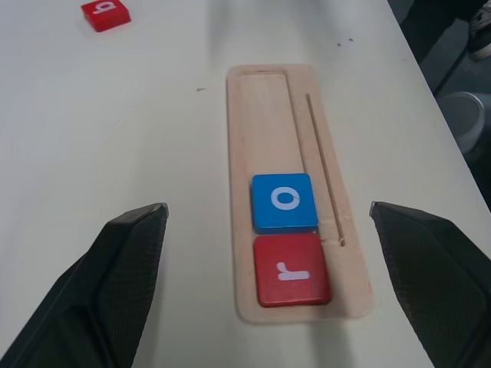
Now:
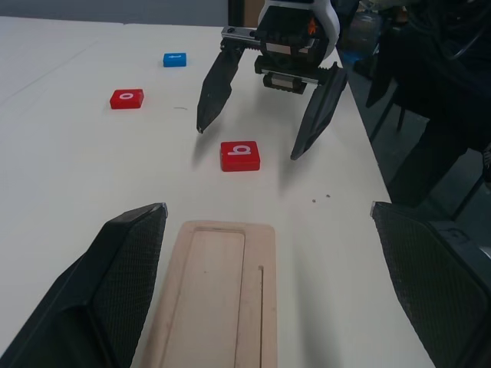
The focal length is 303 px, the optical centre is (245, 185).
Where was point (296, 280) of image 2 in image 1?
[339, 105]
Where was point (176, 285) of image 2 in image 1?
[238, 117]
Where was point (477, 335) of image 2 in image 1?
on the gripper
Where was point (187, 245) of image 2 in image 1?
[237, 87]
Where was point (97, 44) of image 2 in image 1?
out of view
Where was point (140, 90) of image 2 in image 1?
out of view
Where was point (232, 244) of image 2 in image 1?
[277, 82]
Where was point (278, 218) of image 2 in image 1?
[313, 60]
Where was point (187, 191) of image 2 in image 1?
[221, 43]
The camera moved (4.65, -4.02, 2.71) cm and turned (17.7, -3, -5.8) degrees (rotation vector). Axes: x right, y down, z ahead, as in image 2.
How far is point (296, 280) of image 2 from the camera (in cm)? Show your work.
Match in image 1: (339, 105)
Lens distortion: small
Without the rotation = (339, 105) rotated by (-17.7, 3, 5.8) degrees = (357, 210)
Disparity in y = 210 - 280 = -70 px
Pixels from centre = 210 - 185 = 25 px
Depth = (focal length * move down - pixels from centre * move ahead) / disparity = (303 * (-4.02) - 25 * 2.71) / (-70) = (-1218.06 - 67.75) / (-70) = -1285.81 / (-70) = 18.4 cm
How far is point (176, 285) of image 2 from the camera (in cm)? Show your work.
Match in image 1: (238, 117)
Lens distortion: small
Without the rotation = (238, 117) rotated by (-17.7, 3, 5.8) degrees = (256, 212)
Disparity in x = 256 - 176 = 80 px
Pixels from centre = 256 - 245 = 11 px
Depth = (focal length * move right - pixels from centre * move ahead) / disparity = (303 * 4.65 - 11 * 2.71) / 80 = (1408.95 - 29.81) / 80 = 1379.14 / 80 = 17.2 cm
